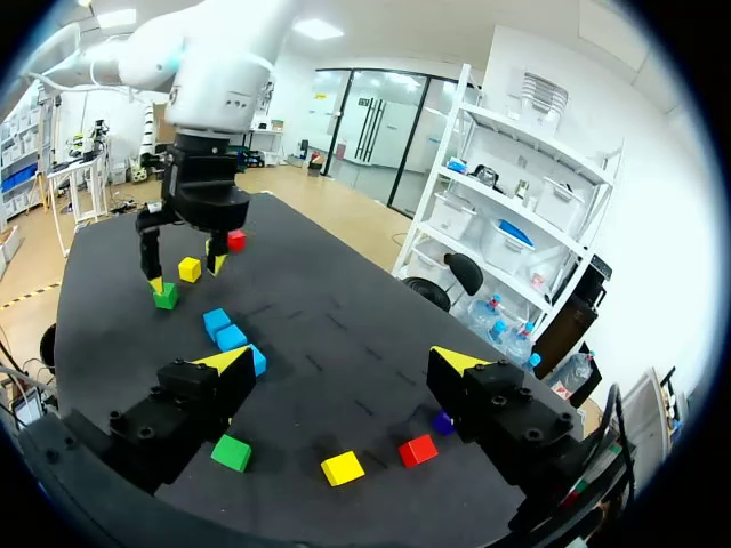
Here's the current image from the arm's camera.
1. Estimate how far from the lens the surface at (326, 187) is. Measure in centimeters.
363.8 centimeters
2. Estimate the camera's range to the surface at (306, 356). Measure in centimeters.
31.3 centimeters
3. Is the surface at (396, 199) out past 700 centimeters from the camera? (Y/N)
N
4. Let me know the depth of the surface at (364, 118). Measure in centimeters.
331.1 centimeters
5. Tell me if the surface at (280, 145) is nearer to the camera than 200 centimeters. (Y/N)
N
